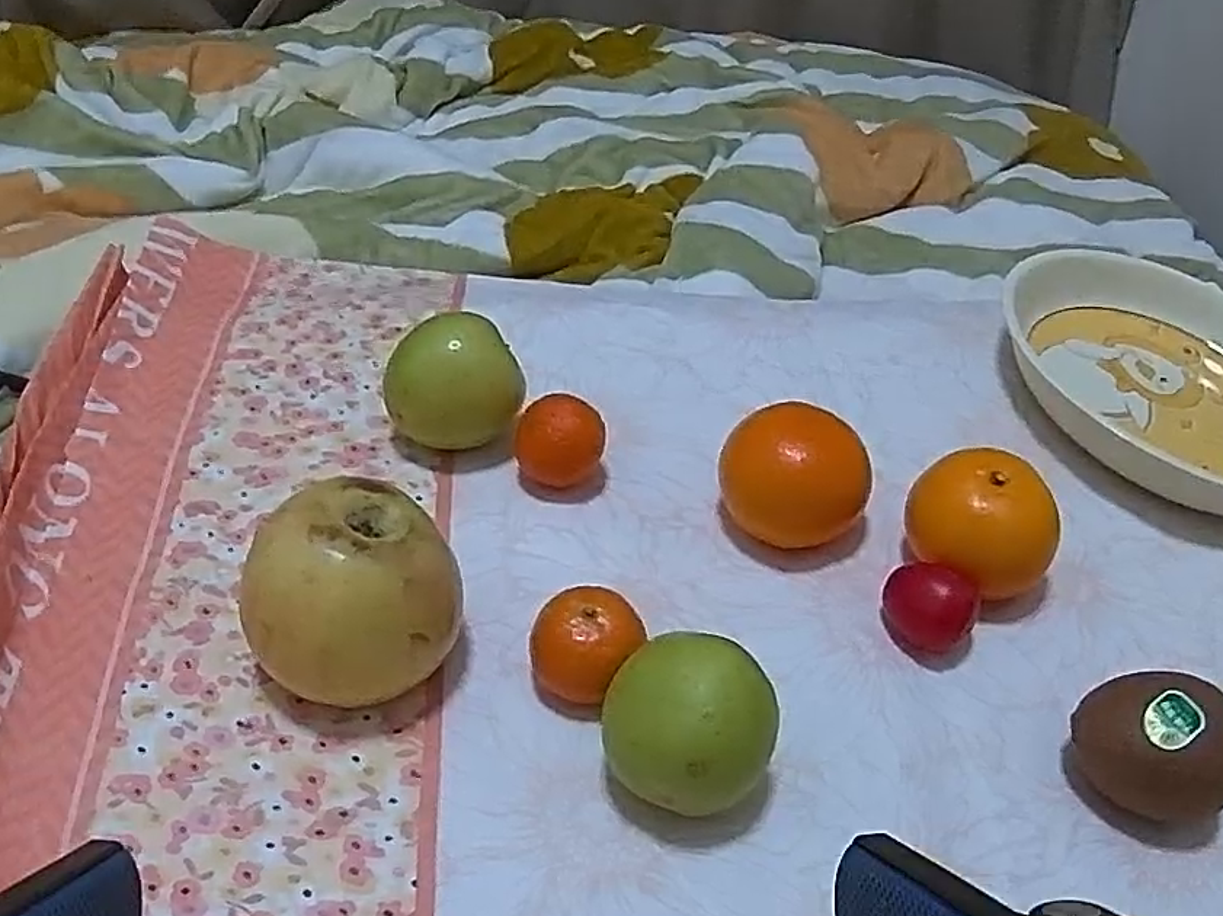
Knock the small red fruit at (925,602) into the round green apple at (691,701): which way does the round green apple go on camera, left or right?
left
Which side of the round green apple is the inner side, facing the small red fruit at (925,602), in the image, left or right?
right
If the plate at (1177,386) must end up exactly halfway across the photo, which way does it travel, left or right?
left
